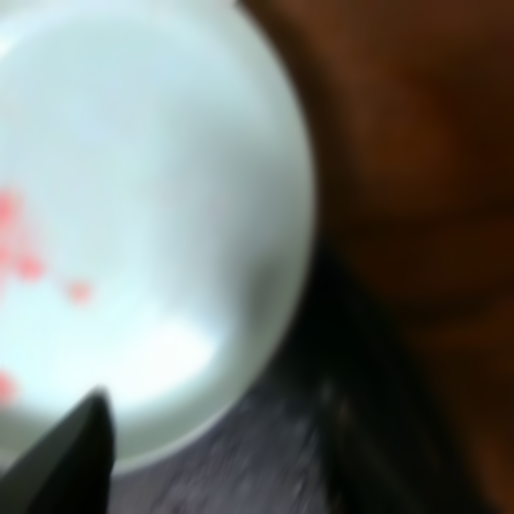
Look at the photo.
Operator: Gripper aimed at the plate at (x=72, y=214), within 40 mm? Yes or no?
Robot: no
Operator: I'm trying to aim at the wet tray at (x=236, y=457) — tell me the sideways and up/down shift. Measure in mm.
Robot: right: 11 mm; down: 54 mm
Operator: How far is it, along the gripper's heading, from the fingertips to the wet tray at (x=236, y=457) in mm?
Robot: 40 mm
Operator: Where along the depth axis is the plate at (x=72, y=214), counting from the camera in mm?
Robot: 174 mm
